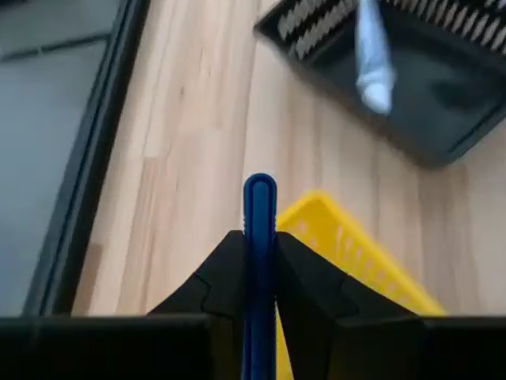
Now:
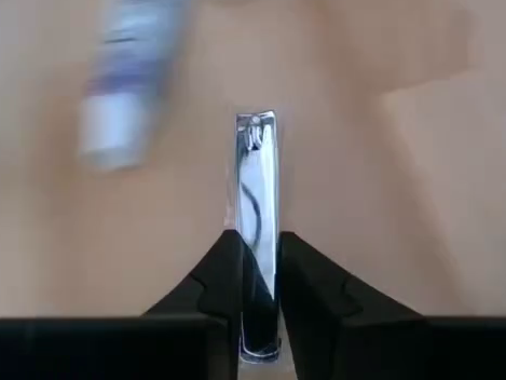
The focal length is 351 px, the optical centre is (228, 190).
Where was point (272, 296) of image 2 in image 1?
moved
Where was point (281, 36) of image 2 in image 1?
out of view
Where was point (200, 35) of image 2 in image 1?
out of view
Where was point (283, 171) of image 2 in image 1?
out of view
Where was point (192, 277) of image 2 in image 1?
on the gripper
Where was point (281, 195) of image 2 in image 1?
out of view
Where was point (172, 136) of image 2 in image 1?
out of view
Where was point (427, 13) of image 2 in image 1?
out of view
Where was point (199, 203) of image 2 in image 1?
out of view
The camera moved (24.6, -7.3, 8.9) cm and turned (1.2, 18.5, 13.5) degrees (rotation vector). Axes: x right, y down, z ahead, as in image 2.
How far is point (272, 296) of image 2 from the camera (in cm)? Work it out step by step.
Same point in image 1: it moved, so can't triangulate
Depth: about 9.7 cm
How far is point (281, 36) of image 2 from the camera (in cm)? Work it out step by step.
Same point in image 1: out of view, so can't triangulate
Depth: about 15.3 cm
